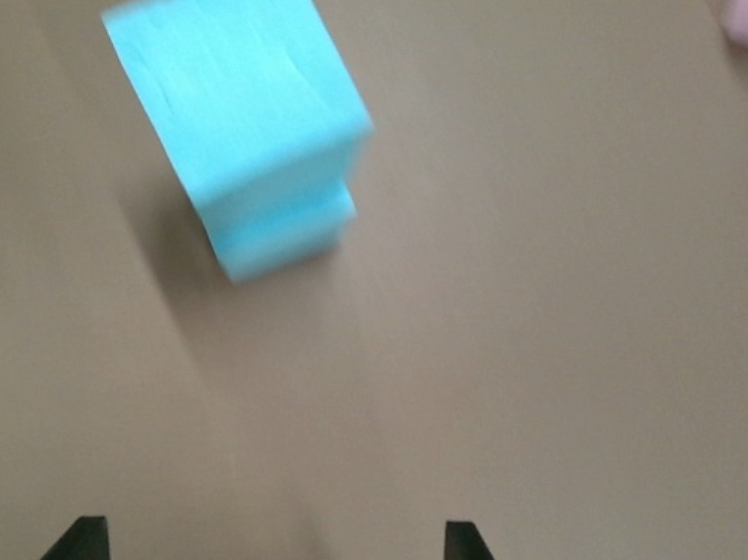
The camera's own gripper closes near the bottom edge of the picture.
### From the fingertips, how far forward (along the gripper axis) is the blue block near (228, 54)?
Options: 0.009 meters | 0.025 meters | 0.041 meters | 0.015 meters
0.025 meters

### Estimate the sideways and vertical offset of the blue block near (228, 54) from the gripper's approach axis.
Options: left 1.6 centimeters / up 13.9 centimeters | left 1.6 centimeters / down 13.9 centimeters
left 1.6 centimeters / up 13.9 centimeters

